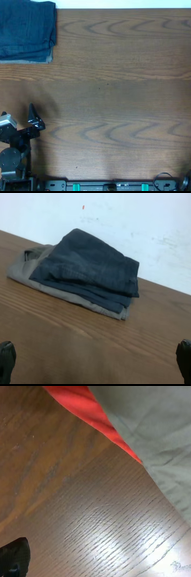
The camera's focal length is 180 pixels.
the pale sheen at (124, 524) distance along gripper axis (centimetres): 11.7
